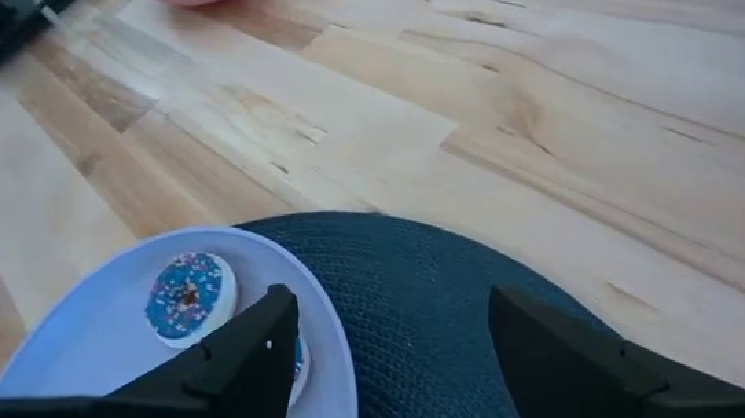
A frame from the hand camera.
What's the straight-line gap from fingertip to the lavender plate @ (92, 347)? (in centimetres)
20.6 cm
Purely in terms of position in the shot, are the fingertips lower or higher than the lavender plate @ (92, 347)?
higher
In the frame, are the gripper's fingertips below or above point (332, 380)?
above
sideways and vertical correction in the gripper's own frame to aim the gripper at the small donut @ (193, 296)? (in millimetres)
89 mm to the left / 54 mm down
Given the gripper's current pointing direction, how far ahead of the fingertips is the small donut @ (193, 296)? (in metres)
0.097 m
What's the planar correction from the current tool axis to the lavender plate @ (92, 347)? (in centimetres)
15.1 cm to the left / 9.1 cm down
